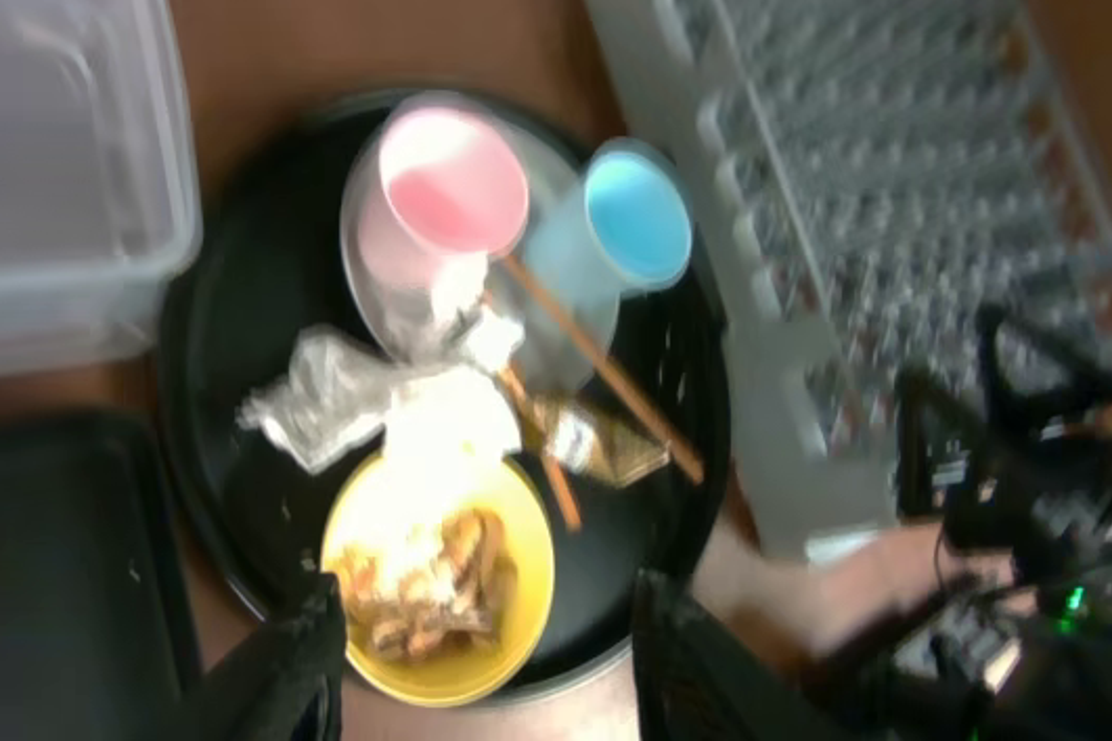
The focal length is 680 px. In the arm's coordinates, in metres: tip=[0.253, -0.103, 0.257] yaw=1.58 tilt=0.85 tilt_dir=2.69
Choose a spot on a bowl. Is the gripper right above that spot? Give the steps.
Bowl: pixel (396, 497)
Spot straight below the gripper: (242, 574)
Offset right in the image ≈ 0.073 m
Offset up in the image ≈ 0.039 m
Image right, in the arm's axes = (cos(yaw), sin(yaw)) = (cos(1.58), sin(1.58)) = (-0.009, 1.000)
Image up, in the arm's axes = (-sin(yaw), cos(yaw)) = (-1.000, -0.009)
Move = offset right × image right + offset up × image up = 0.073 × (-0.009, 1.000) + 0.039 × (-1.000, -0.009) = (-0.040, 0.073) m
Goal = tip + move = (0.253, -0.103) + (-0.040, 0.073) = (0.213, -0.030) m
Length of the move = √((-0.040)² + 0.073²) = 0.083 m
Lined up (within 0.02 m)? 0.083 ≥ 0.02, so no
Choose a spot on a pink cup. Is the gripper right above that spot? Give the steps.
Pink cup: pixel (442, 216)
Spot straight below the gripper: (242, 574)
Offset right in the image ≈ 0.074 m
Offset up in the image ≈ 0.178 m
Image right, in the arm's axes = (cos(yaw), sin(yaw)) = (cos(1.58), sin(1.58)) = (-0.009, 1.000)
Image up, in the arm's axes = (-sin(yaw), cos(yaw)) = (-1.000, -0.009)
Move = offset right × image right + offset up × image up = 0.074 × (-0.009, 1.000) + 0.178 × (-1.000, -0.009) = (-0.179, 0.072) m
Goal = tip + move = (0.253, -0.103) + (-0.179, 0.072) = (0.074, -0.031) m
Length of the move = √((-0.179)² + 0.072²) = 0.193 m
Lined up (within 0.02 m)? 0.193 ≥ 0.02, so no
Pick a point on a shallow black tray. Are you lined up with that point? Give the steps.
Shallow black tray: pixel (262, 289)
Spot straight below the gripper: (242, 574)
Offset right in the image ≈ -0.004 m
Offset up in the image ≈ 0.144 m
Image right, in the arm's axes = (cos(yaw), sin(yaw)) = (cos(1.58), sin(1.58)) = (-0.009, 1.000)
Image up, in the arm's axes = (-sin(yaw), cos(yaw)) = (-1.000, -0.009)
Move = offset right × image right + offset up × image up = -0.004 × (-0.009, 1.000) + 0.144 × (-1.000, -0.009) = (-0.144, -0.005) m
Goal = tip + move = (0.253, -0.103) + (-0.144, -0.005) = (0.109, -0.108) m
Length of the move = √((-0.144)² + (-0.005)²) = 0.144 m
Lined up (within 0.02 m)? 0.144 ≥ 0.02, so no
